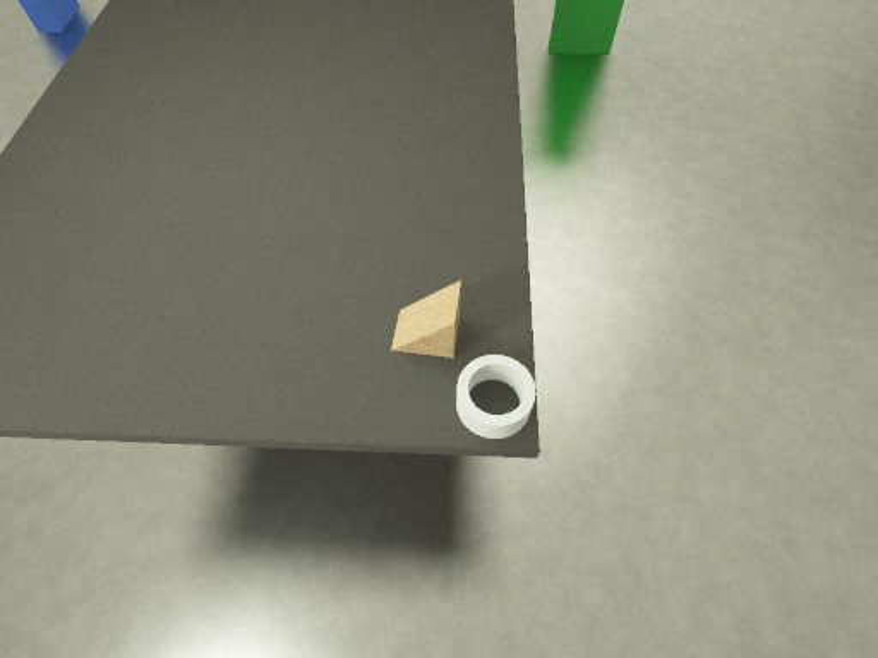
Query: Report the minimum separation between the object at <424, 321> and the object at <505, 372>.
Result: 4 cm
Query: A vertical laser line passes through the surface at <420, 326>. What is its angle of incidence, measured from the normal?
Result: 45°
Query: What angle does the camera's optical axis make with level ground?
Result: 58°
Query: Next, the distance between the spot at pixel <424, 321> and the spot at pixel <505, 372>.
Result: 14 cm
